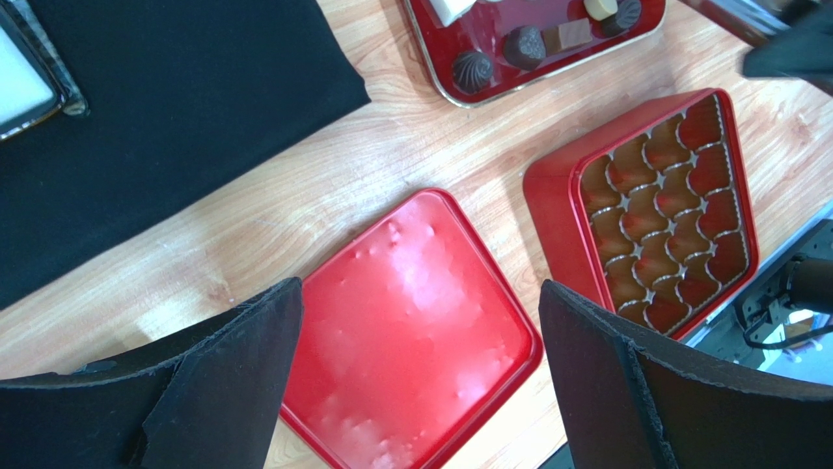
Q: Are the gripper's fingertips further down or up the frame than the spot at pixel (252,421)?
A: up
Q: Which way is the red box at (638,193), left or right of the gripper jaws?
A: right
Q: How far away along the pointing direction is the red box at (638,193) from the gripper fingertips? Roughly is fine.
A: approximately 17 cm
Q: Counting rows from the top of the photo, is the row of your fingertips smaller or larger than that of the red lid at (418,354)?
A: smaller
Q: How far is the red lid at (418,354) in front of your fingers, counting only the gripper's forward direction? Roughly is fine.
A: approximately 6 cm
